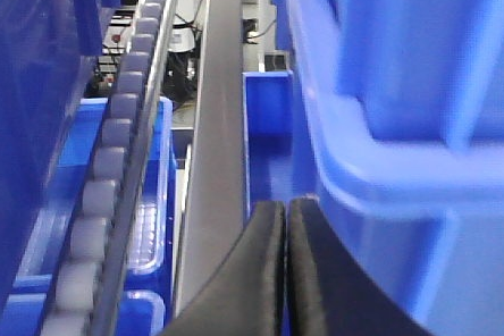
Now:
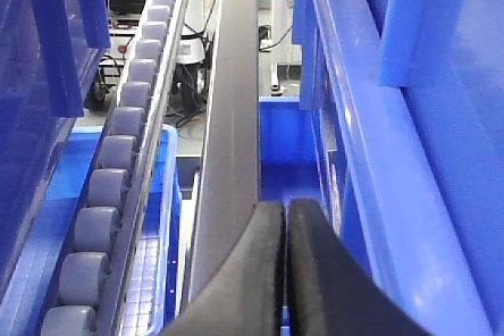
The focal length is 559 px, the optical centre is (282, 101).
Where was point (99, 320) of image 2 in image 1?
[124, 203]
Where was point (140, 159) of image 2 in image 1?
[148, 96]
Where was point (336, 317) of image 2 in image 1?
on the gripper
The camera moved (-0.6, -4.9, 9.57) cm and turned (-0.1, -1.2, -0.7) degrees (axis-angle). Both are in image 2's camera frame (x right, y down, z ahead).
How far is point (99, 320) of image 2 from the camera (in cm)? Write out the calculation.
In image 1: (124, 203)
Lens distortion: small
Corrected for the turn = (124, 203) rotated by (0.1, 1.2, 0.7) degrees = (135, 200)
Parallax in y = 200 − 320 = -120 px
Pixels from centre = 200 − 101 = 99 px
Depth = (focal length × move down − pixels from centre × move ahead) / parallax = (559 × (-4.9) − 99 × 9.57) / (-120) = (-2739.1 − 947.43) / (-120) = -3686.53 / (-120) = 30.7 cm
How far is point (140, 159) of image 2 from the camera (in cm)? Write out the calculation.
In image 1: (148, 96)
Lens distortion: small
Corrected for the turn = (148, 96) rotated by (0.1, 1.2, 0.7) degrees = (160, 93)
Parallax in y = 93 − 159 = -66 px
Pixels from centre = 93 − 101 = -8 px
Depth = (focal length × move down − pixels from centre × move ahead) / parallax = (559 × (-4.9) − (-8) × 9.57) / (-66) = (-2739.1 − (-76.56)) / (-66) = -2662.54 / (-66) = 40.3 cm
